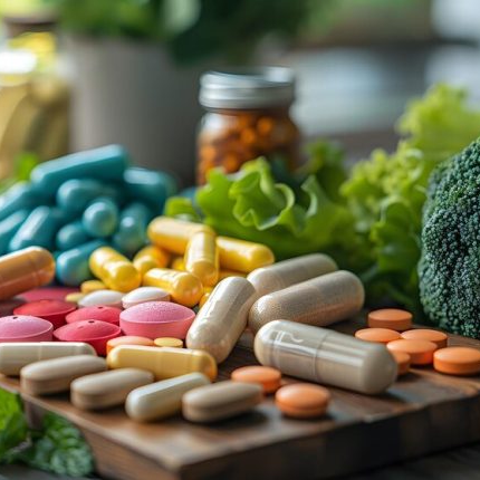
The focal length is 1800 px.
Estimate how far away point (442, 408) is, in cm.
28.4
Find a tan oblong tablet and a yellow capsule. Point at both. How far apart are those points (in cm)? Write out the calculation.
Tan oblong tablet: pixel (326, 356), depth ~ 28.7 cm
Yellow capsule: pixel (162, 361), depth ~ 29.1 cm
Gap across the image ~ 2.6 cm
Depth gap = 29.1 - 28.7 = 0.4 cm
Distance = sqrt(gap across the image**2 + depth gap**2) = sqrt(2.6**2 + 0.4**2) = 2.6 cm
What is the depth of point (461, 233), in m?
0.316
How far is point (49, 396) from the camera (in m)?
0.291
